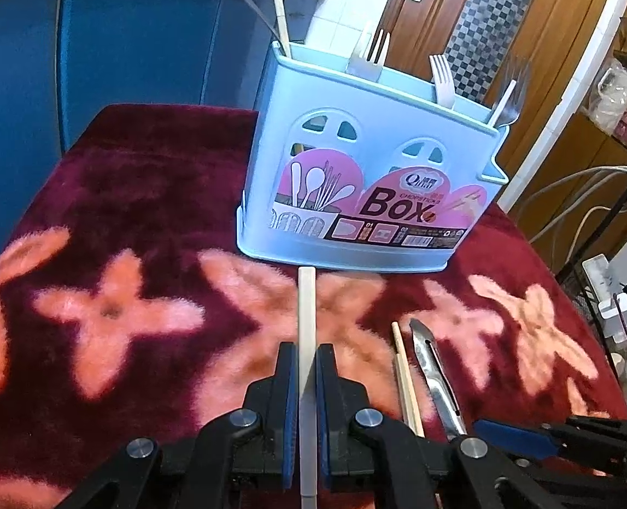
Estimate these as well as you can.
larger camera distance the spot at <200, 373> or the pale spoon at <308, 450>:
spot at <200, 373>
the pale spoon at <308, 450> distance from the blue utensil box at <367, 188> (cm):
15
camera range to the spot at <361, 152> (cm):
19
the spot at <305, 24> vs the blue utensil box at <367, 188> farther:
spot at <305, 24>
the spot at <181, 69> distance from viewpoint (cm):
68
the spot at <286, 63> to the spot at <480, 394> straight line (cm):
23
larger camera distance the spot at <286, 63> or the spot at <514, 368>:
spot at <514, 368>
